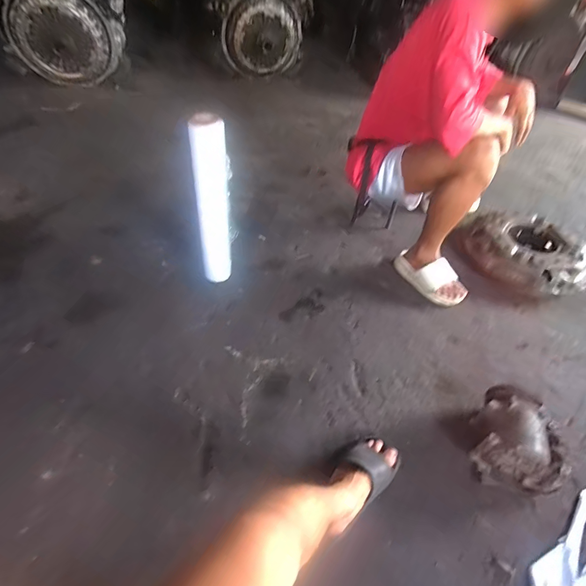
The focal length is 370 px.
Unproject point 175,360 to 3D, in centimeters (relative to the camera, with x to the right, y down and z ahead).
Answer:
(-32.3, 18.4, 100.7)

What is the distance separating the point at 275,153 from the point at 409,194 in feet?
3.344

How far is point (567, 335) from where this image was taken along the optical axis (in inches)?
47.05

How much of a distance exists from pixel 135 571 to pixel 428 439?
2.281ft

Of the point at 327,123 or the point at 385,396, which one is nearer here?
the point at 385,396

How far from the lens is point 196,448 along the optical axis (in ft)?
2.816

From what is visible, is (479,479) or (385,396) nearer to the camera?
(479,479)

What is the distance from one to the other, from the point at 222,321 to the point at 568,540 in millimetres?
978

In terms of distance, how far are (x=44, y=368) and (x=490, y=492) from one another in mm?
1129

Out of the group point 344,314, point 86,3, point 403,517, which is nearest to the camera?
point 403,517

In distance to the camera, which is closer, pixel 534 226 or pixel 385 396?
pixel 385 396

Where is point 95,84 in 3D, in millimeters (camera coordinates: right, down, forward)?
(-1240, -1311, 2300)

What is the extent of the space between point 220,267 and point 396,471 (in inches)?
30.82

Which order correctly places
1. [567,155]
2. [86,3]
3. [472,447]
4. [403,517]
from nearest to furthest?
[403,517]
[472,447]
[86,3]
[567,155]

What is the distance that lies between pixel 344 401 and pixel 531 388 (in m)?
0.543

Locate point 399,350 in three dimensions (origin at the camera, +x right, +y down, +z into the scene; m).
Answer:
(0.318, 0.172, 1.089)

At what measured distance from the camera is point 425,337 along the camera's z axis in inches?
44.55

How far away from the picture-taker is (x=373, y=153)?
118.4cm

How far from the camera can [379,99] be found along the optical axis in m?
1.142

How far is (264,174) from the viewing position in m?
1.782

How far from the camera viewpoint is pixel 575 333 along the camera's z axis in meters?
1.200

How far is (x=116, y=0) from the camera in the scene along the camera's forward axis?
2.047 metres

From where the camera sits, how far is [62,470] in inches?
31.51
